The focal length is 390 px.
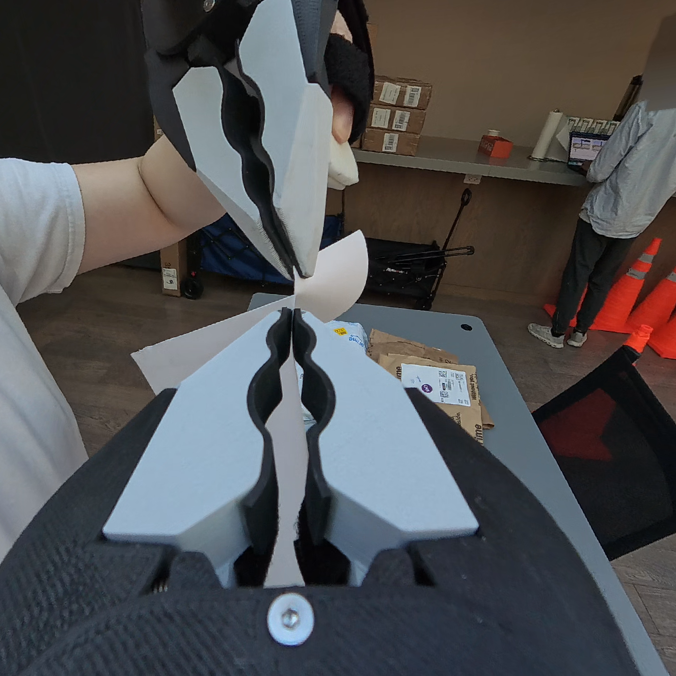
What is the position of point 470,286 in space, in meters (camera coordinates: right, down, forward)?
(1.062, -0.421, 3.400)

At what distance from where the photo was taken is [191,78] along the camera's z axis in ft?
0.519

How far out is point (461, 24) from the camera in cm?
412.9

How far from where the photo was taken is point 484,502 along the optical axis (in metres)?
0.071

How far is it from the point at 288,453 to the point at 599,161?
9.237 ft

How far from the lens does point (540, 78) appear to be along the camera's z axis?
173.14 inches

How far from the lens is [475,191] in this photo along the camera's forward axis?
2970 millimetres

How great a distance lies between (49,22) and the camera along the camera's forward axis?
2.180 meters

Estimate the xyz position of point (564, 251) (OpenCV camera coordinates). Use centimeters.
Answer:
(169.8, -65.4, 323.0)

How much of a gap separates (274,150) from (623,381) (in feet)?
3.626

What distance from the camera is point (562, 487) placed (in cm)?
83.1

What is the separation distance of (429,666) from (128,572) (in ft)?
0.142

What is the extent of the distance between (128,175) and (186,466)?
0.430 meters

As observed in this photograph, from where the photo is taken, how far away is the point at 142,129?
251.4cm

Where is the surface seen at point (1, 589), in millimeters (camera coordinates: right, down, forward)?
(-49, 37, 51)

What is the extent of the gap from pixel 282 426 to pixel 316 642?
160mm

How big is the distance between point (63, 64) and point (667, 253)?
434.0 centimetres

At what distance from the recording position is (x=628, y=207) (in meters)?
2.378
